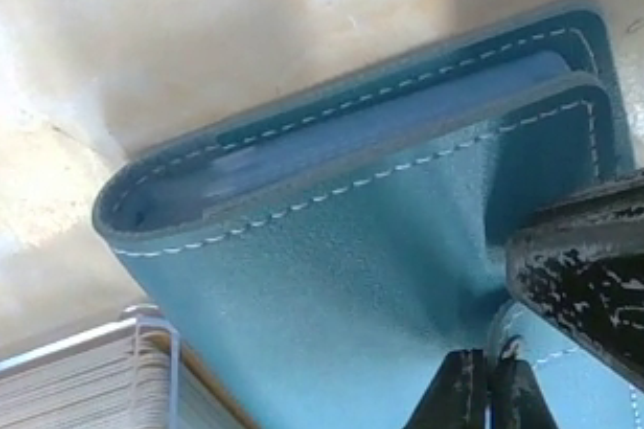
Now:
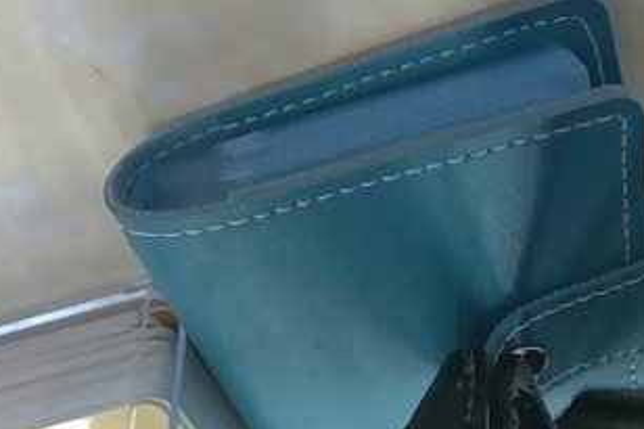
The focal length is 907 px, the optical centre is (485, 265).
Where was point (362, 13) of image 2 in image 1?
[311, 49]
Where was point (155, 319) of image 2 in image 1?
[148, 344]
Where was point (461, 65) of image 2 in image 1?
[415, 92]
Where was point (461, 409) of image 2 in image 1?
on the gripper
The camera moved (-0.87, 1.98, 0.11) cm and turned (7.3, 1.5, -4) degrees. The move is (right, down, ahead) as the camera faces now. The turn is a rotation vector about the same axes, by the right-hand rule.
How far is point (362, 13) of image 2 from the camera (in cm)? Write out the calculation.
In image 1: (311, 49)
Lens distortion: small
Corrected for the turn = (311, 49) rotated by (-7.3, -1.5, 4) degrees = (302, 155)
Shift in y = 155 − 13 = 142 px
Pixels from centre = 155 − 265 = -110 px
Depth = (focal length × move down − pixels from centre × move ahead) / shift = (907 × 1.98 − (-110) × 0.11) / 142 = (1795.86 − (-12.1)) / 142 = 1807.96 / 142 = 12.7 cm
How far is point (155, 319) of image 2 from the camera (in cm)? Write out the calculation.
In image 1: (148, 344)
Lens distortion: small
Corrected for the turn = (148, 344) rotated by (-7.3, -1.5, 4) degrees = (105, 438)
Shift in y = 438 − 319 = 119 px
Pixels from centre = 438 − 265 = 173 px
Depth = (focal length × move down − pixels from centre × move ahead) / shift = (907 × 1.98 − 173 × 0.11) / 119 = (1795.86 − 19.03) / 119 = 1776.83 / 119 = 14.9 cm
